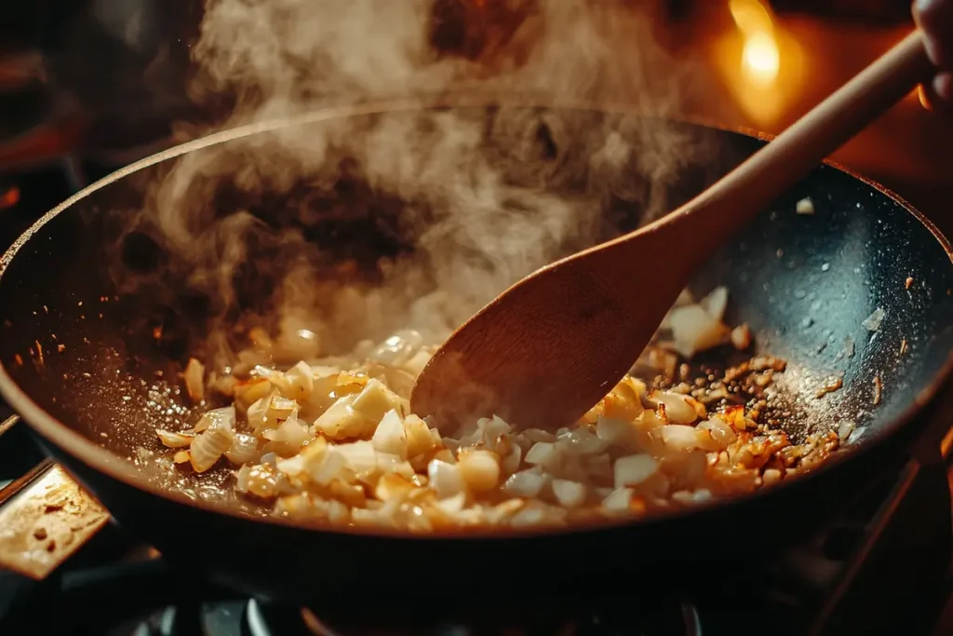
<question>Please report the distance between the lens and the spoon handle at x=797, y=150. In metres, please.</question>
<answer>0.328 m</answer>
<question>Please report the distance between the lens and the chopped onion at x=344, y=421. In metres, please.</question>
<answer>0.338 m</answer>
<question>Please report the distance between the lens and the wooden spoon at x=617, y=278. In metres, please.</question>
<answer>0.339 m</answer>
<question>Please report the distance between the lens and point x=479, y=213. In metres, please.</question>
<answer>0.423 m</answer>
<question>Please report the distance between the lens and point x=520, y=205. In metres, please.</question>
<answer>0.424 m</answer>
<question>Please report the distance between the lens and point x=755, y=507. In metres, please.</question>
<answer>0.238 m</answer>
